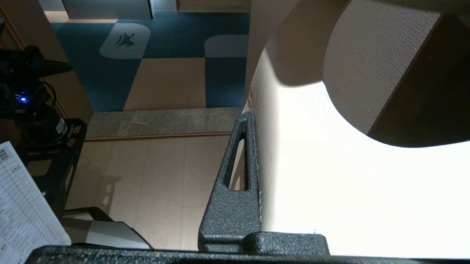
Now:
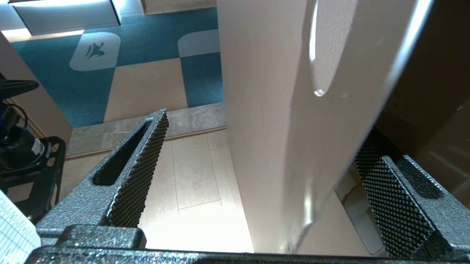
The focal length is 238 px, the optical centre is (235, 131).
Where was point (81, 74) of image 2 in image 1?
[109, 61]
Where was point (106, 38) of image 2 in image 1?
[137, 30]
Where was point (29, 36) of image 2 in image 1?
[67, 19]
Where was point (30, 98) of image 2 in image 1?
[60, 78]
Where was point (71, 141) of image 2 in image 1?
[90, 124]
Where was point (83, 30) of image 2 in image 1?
[116, 20]
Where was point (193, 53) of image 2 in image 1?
[218, 55]
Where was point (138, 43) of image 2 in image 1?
[166, 39]
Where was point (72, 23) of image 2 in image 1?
[108, 11]
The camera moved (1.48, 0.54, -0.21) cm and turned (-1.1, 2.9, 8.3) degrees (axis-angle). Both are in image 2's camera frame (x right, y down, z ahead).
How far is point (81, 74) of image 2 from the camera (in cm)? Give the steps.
In image 1: (109, 61)
Lens distortion: small
With the camera's turn undone = (109, 61) rotated by (1.1, -2.9, -8.3) degrees = (83, 74)
Shift in x = 83 - 81 = 2 px, too small to triangulate
Estimated depth ~ 197.8 cm
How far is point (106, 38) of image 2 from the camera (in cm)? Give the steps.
In image 1: (137, 30)
Lens distortion: small
With the camera's turn undone = (137, 30) rotated by (1.1, -2.9, -8.3) degrees = (107, 39)
Shift in x = 107 - 106 = 1 px, too small to triangulate
Estimated depth ~ 244.1 cm
